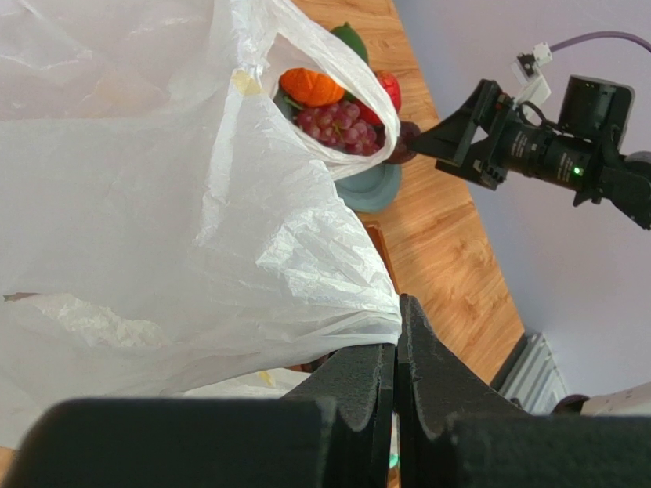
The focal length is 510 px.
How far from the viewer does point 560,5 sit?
760 millimetres

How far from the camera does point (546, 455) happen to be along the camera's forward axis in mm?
30

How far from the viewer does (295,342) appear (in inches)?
4.66

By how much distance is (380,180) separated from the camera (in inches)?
26.21

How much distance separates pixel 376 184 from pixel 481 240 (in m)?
0.301

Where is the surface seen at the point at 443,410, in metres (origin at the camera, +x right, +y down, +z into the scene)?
(0.017, 0.024, 0.071)

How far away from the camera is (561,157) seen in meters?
0.516

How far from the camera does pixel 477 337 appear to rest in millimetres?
763

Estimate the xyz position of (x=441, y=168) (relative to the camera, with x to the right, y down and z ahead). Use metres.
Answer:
(0.152, -0.099, 0.649)

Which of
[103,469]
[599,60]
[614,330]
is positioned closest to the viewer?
[103,469]

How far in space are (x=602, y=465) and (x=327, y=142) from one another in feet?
1.883

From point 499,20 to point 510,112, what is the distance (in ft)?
1.201

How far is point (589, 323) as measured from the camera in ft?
2.819

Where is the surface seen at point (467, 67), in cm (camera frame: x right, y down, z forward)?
(25.3, -31.4, 87.8)

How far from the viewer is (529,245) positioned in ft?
2.912

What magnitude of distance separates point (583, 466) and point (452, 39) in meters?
0.955

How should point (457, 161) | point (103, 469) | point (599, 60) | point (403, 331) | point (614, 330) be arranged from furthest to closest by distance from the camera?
1. point (614, 330)
2. point (599, 60)
3. point (457, 161)
4. point (403, 331)
5. point (103, 469)

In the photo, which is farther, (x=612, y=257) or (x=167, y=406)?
(x=612, y=257)

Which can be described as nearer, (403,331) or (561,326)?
(403,331)

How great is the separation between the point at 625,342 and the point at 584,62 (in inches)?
19.12

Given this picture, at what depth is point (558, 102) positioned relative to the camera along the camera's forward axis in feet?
2.611

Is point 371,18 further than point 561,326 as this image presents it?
No

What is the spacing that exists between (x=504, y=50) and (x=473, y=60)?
0.058 m
